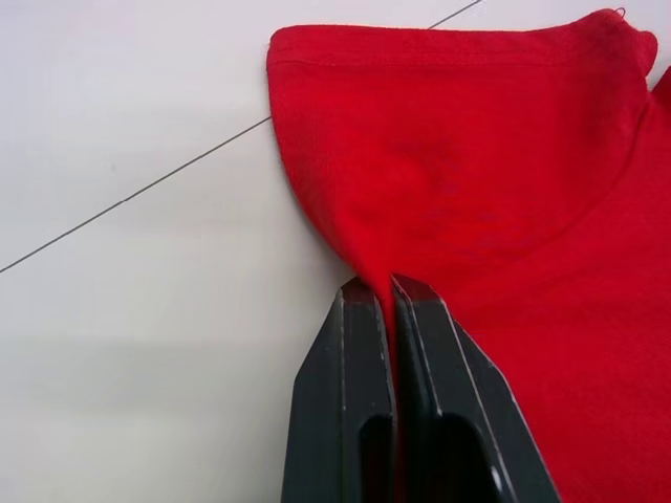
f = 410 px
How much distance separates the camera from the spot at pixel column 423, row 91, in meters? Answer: 0.124 meters
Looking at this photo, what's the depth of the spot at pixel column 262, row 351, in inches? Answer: 3.8 inches
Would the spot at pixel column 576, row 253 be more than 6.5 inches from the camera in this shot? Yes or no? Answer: no
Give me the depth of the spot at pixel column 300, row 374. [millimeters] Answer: 63 millimeters
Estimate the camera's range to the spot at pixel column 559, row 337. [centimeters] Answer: 9.3 centimeters
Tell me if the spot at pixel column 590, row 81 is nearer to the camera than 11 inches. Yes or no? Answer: yes
